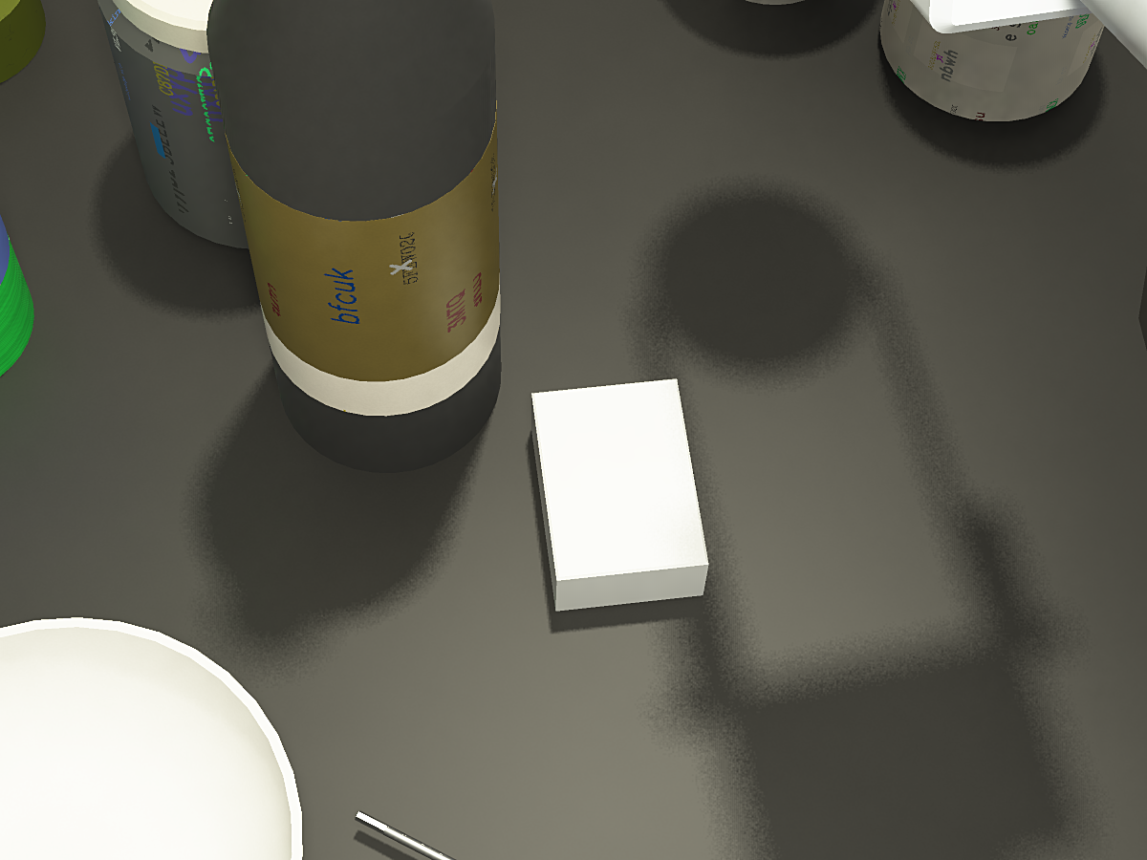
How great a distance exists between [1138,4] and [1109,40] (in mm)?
435

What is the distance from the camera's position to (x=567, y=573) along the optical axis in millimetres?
661

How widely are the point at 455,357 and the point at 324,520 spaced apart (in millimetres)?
80

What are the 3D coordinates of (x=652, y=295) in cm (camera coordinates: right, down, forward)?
(2.8, -4.7, 74.1)

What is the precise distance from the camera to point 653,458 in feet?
2.235

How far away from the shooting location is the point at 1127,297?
0.744m

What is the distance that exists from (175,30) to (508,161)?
0.523ft

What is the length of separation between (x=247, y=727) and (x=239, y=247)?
0.191m

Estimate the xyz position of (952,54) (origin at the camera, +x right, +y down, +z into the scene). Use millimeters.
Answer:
(134, -132, 747)

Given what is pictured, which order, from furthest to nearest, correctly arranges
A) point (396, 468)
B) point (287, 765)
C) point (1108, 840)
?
point (396, 468) > point (1108, 840) > point (287, 765)

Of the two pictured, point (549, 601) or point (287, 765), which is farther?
point (549, 601)

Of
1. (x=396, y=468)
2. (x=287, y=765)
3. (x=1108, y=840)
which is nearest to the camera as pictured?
(x=287, y=765)

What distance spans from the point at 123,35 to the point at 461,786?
0.840 feet

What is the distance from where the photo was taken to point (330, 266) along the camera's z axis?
595mm

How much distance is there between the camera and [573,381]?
28.49 inches

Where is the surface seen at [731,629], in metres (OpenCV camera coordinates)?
(0.051, 0.064, 0.682)

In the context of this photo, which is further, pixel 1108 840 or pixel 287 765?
pixel 1108 840

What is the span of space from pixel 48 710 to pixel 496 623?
142 mm

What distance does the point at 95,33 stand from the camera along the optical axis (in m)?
0.790

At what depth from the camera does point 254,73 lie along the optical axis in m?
0.538

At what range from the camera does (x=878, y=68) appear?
2.591ft

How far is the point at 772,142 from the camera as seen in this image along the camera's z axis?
77.3cm
